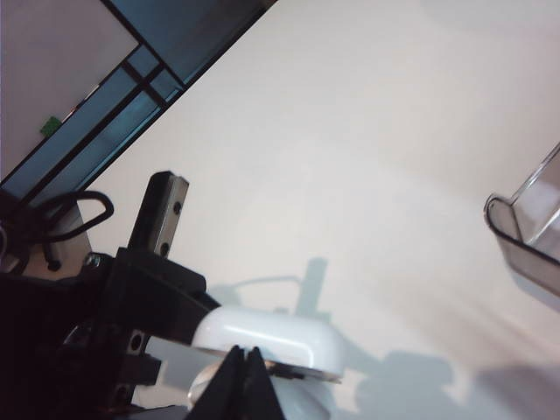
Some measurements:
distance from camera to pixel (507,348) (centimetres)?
23
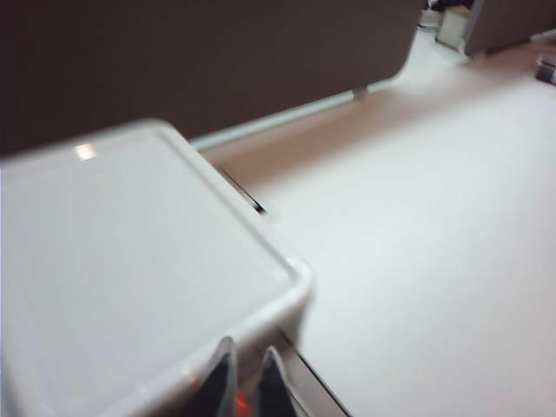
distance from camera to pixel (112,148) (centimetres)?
24
